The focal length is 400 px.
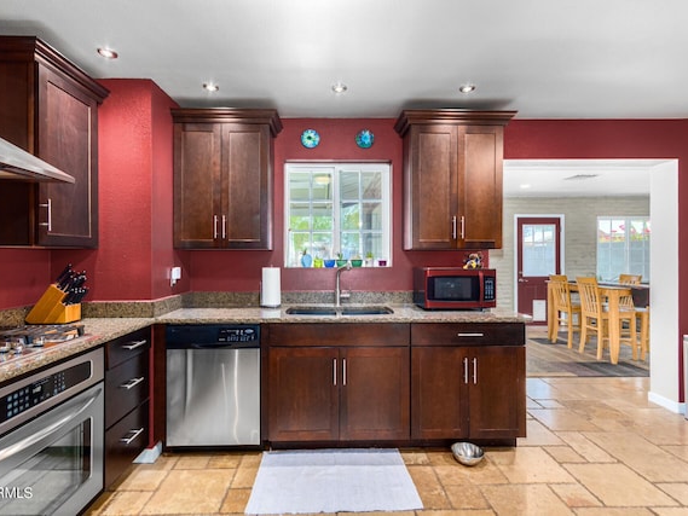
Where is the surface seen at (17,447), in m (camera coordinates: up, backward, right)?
(-0.70, -1.46, -1.21)

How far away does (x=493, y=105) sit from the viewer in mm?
3187

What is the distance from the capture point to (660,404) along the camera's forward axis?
359cm

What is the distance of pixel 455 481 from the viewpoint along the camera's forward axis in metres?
2.37

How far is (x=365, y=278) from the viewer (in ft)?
11.3

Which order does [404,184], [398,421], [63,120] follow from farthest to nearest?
[404,184], [398,421], [63,120]

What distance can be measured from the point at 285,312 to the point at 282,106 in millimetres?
1617

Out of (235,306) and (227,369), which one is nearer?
(227,369)

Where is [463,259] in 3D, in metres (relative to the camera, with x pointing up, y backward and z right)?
(-0.01, -3.45, 1.02)

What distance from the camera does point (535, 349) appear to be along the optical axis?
569 cm

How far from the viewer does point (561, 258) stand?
7.52 metres

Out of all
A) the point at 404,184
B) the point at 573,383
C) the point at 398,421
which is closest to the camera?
the point at 398,421

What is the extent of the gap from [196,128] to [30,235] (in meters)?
1.35

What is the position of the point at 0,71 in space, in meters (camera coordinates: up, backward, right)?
(0.98, -2.06, -1.80)

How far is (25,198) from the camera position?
81.8 inches

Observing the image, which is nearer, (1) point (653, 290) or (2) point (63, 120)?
(2) point (63, 120)

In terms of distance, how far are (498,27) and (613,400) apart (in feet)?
11.2

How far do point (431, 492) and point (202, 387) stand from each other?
5.01 feet

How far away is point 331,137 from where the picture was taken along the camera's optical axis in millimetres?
3418

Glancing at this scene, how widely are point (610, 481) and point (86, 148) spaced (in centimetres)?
373

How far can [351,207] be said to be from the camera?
3.56 metres

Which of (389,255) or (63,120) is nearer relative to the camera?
(63,120)

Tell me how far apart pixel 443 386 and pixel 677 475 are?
4.73 feet
